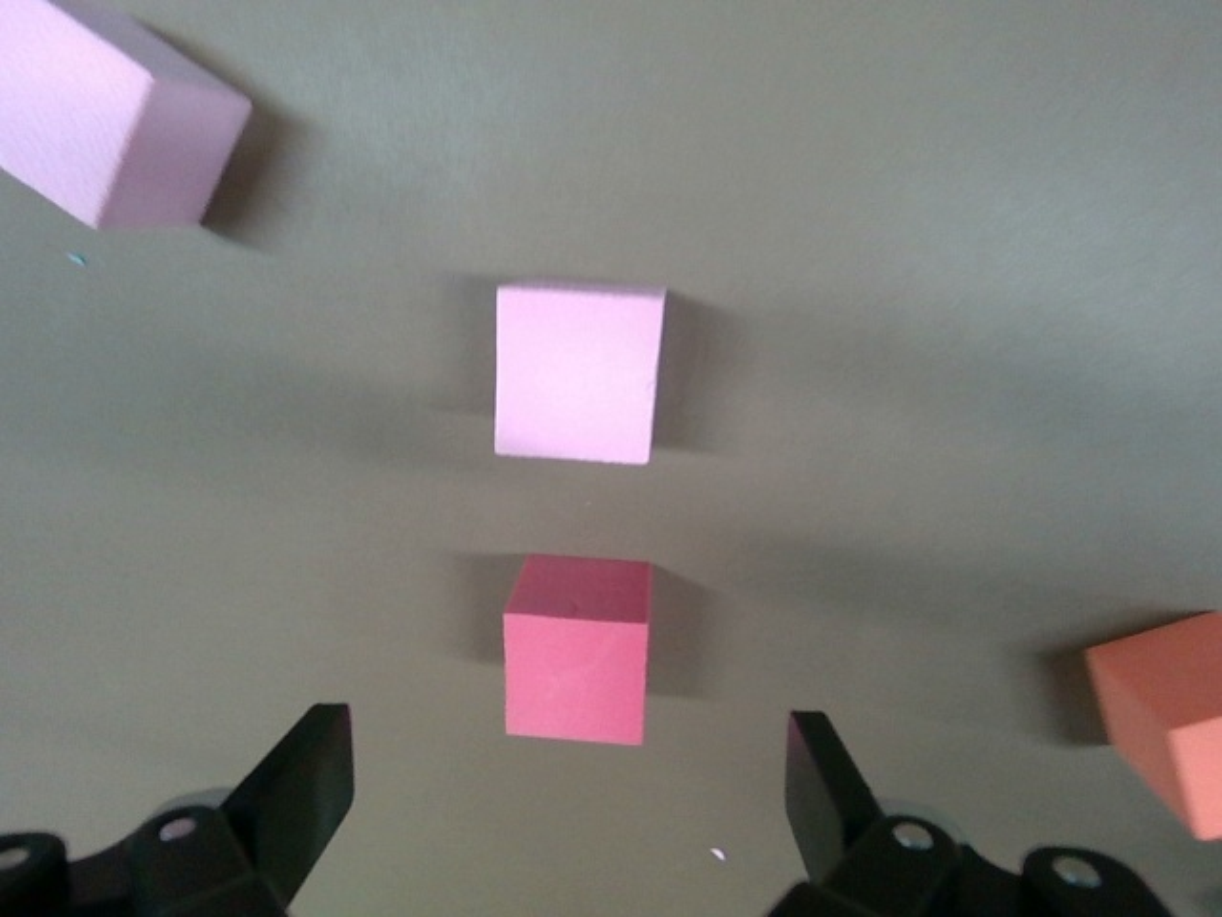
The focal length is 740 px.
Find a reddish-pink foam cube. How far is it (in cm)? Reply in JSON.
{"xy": [579, 610], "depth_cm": 30.9}
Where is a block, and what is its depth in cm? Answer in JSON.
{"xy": [121, 132], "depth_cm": 25.3}
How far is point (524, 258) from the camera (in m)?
0.316
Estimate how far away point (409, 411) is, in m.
0.342
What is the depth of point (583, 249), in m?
0.313
